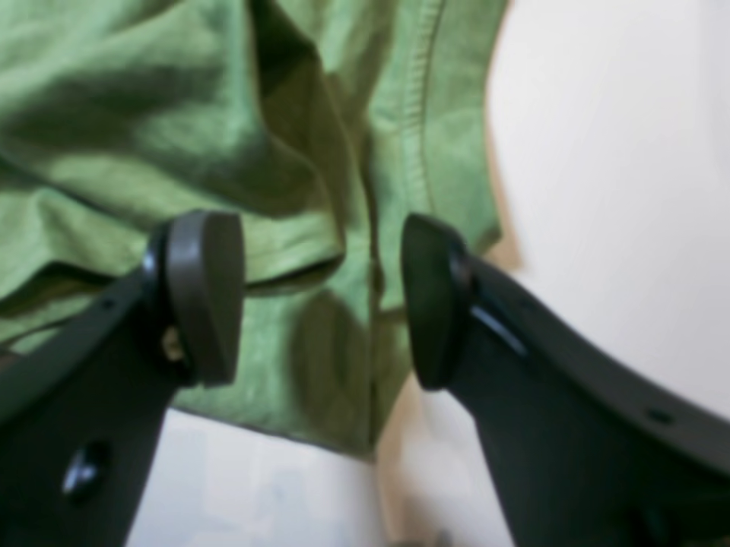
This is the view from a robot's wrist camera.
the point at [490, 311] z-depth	8.0 cm
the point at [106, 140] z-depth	12.7 cm
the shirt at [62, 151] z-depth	12.6 cm
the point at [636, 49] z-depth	15.6 cm
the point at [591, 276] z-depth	16.0 cm
